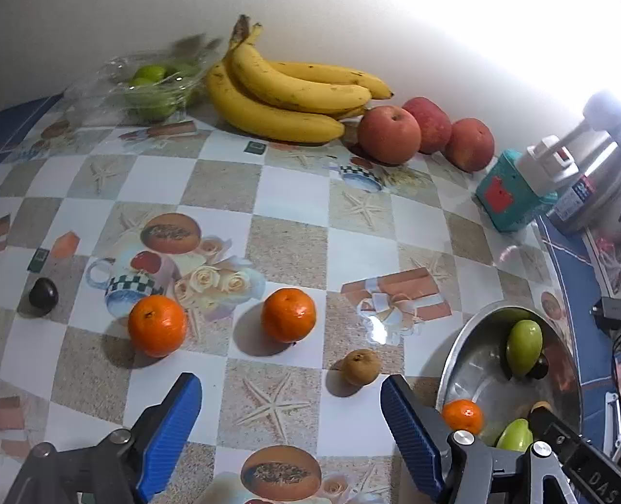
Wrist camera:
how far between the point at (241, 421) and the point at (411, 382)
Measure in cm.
13.1cm

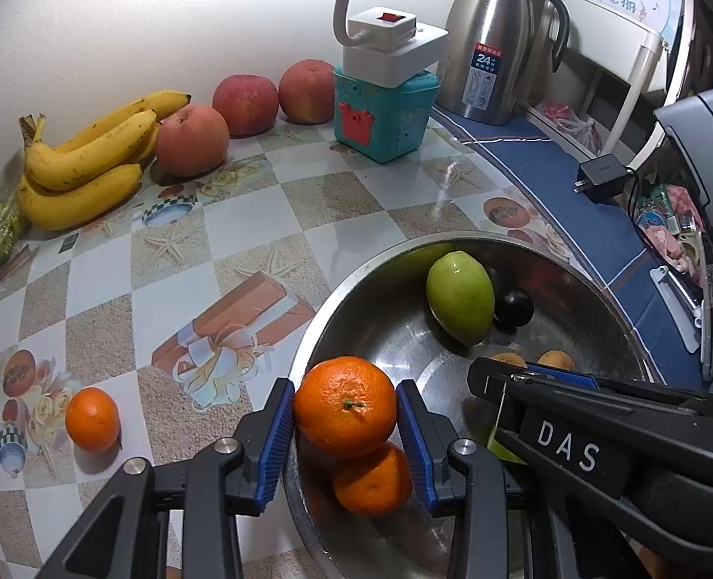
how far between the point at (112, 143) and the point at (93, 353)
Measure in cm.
18.7cm

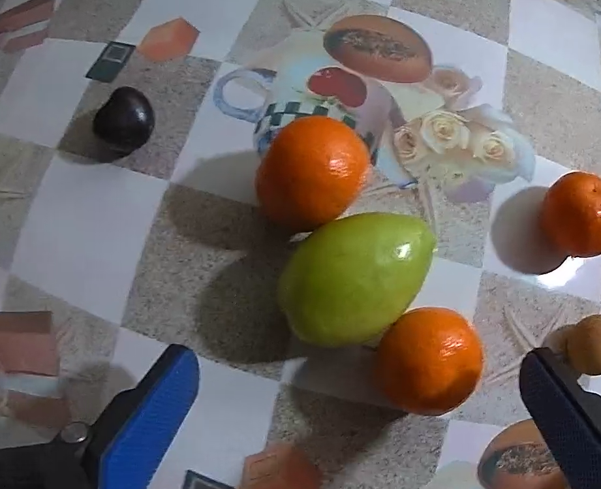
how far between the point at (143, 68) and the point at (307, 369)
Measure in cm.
15.4cm

